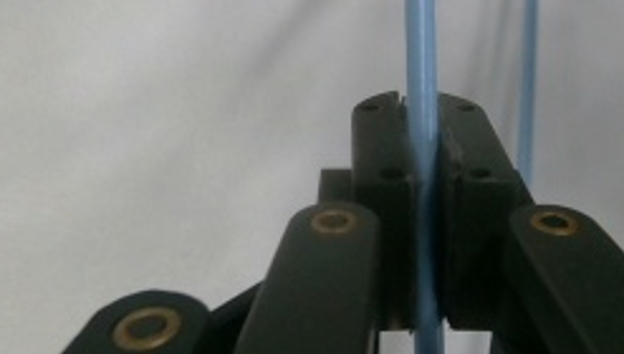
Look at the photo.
**closer one? the spot at pixel x=198, y=304 / the spot at pixel x=375, y=120
(A) the spot at pixel x=198, y=304
(B) the spot at pixel x=375, y=120**
A

**Depth estimate for the spot at pixel x=478, y=279, please.
(A) 59 mm
(B) 39 mm
(C) 88 mm**
C

**I want the one farther from the camera, the spot at pixel x=360, y=67 or the spot at pixel x=122, y=332.
(A) the spot at pixel x=360, y=67
(B) the spot at pixel x=122, y=332**
A

